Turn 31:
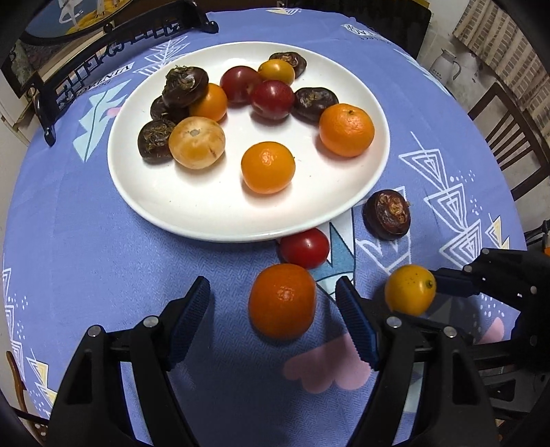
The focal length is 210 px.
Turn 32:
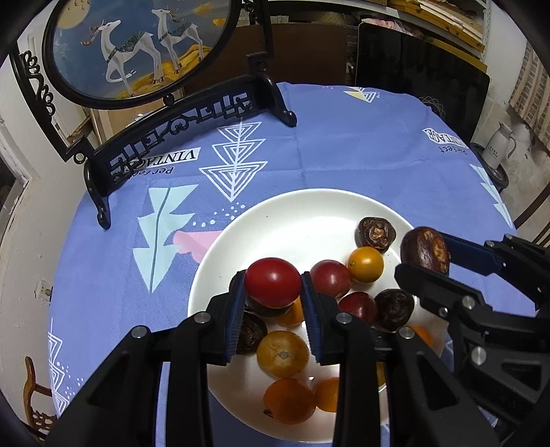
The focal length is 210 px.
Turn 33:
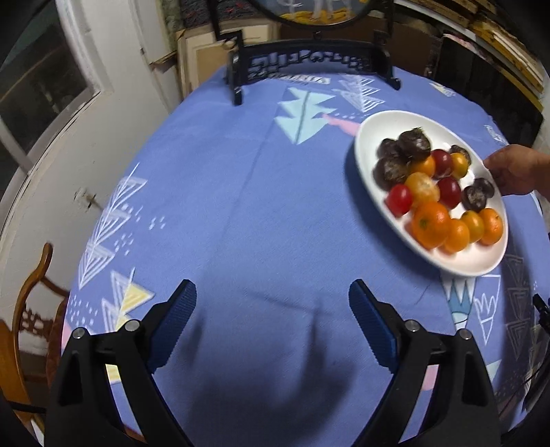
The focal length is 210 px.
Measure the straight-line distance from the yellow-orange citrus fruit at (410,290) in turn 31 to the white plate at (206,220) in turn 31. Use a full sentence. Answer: The distance separating the yellow-orange citrus fruit at (410,290) in turn 31 and the white plate at (206,220) in turn 31 is roughly 5.3 inches.
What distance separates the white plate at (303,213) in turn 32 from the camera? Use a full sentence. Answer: The scene depth at the white plate at (303,213) in turn 32 is 9.1 inches.
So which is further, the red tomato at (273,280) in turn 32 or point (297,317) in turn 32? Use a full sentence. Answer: Given the red tomato at (273,280) in turn 32 and point (297,317) in turn 32, the farther one from the lens is point (297,317) in turn 32.
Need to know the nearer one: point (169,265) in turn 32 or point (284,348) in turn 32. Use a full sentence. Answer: The nearer to the camera, of point (169,265) in turn 32 and point (284,348) in turn 32, is point (284,348) in turn 32.
